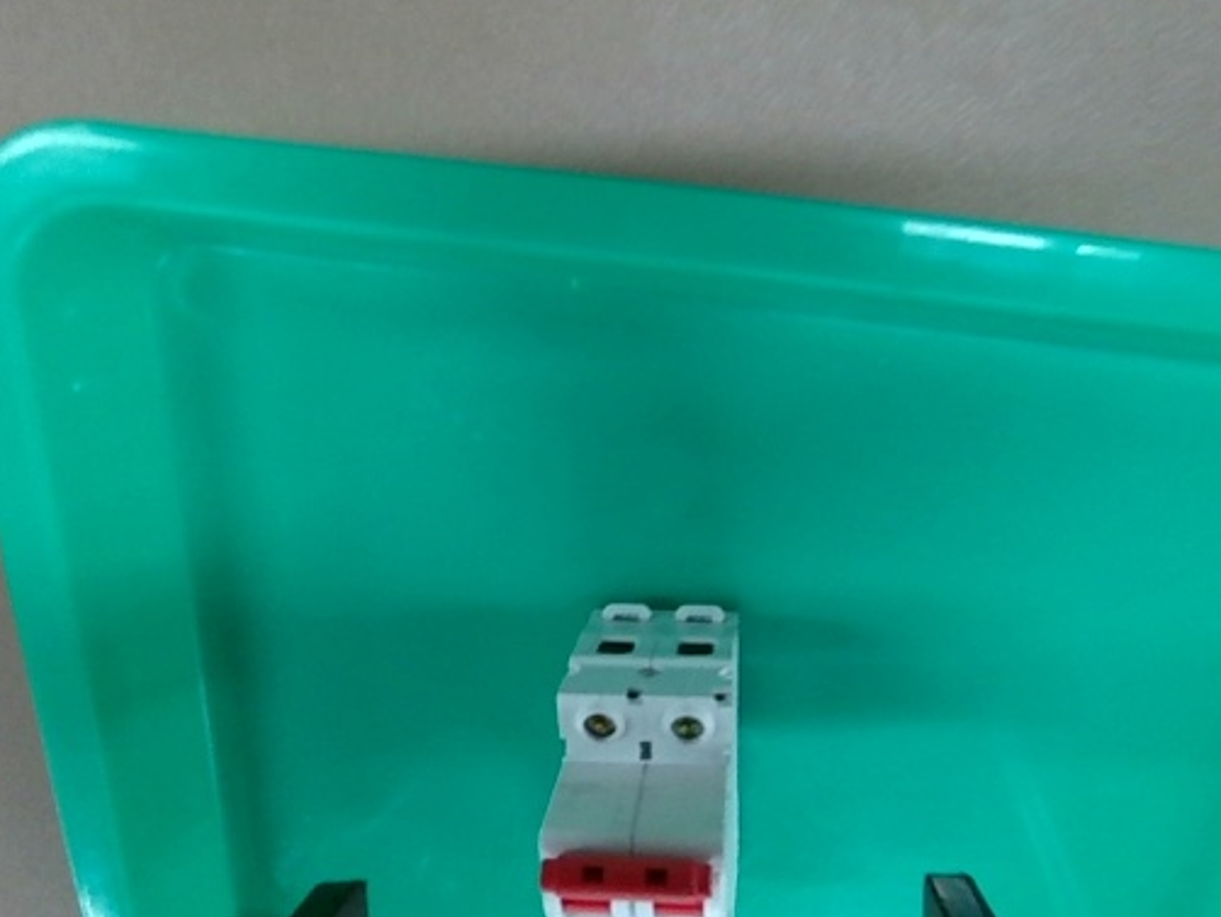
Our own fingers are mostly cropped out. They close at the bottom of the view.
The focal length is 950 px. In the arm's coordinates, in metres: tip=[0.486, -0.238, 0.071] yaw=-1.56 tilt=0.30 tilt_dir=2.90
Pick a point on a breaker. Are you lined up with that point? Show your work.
Breaker: pixel (640, 816)
Where the gripper would land: (655, 843)
Gap right in the picture ≈ -0.004 m
Gap up in the picture ≈ 0.000 m
Picture right, in the arm's axes = (cos(yaw), sin(yaw)) = (cos(-1.56), sin(-1.56)) = (0.011, -1.000)
Picture up, in the arm's axes = (-sin(yaw), cos(yaw)) = (1.000, 0.011)
Move = gap right * picture right + gap up * picture up = -0.004 * (0.011, -1.000) + 0.000 * (1.000, 0.011) = (0.000, 0.004) m
Target = tip + move = (0.486, -0.238) + (0.000, 0.004) = (0.486, -0.234) m
Length of the move = sqrt(0.000^2 + 0.004^2) = 0.004 m
Lined up (within 0.02 m)? 0.004 < 0.02, so yes
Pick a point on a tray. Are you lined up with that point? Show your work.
Tray: pixel (1088, 533)
Where the gripper would land: (655, 843)
Gap right in the picture ≈ 0.091 m
Gap up in the picture ≈ 0.039 m
Picture right, in the arm's axes = (cos(yaw), sin(yaw)) = (cos(-1.56), sin(-1.56)) = (0.011, -1.000)
Picture up, in the arm's axes = (-sin(yaw), cos(yaw)) = (1.000, 0.011)
Move = gap right * picture right + gap up * picture up = 0.091 * (0.011, -1.000) + 0.039 * (1.000, 0.011) = (0.040, -0.091) m
Target = tip + move = (0.486, -0.238) + (0.040, -0.091) = (0.526, -0.329) m
Length of the move = sqrt(0.040^2 + (-0.091)^2) = 0.099 m
Lined up (within 0.02 m)? 0.099 >= 0.02, so no
